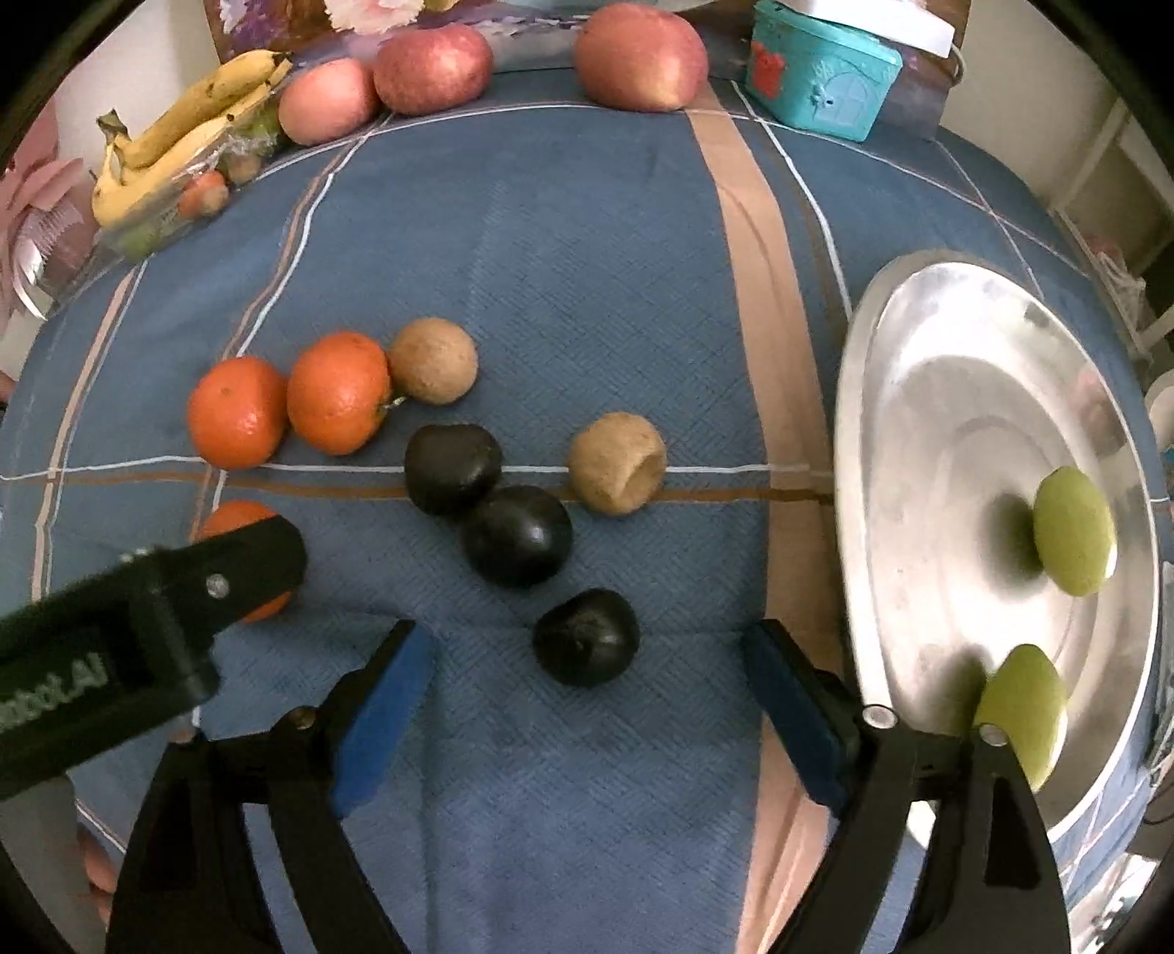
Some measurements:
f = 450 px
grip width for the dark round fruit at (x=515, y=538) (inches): 1.0
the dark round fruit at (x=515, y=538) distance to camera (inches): 3.9
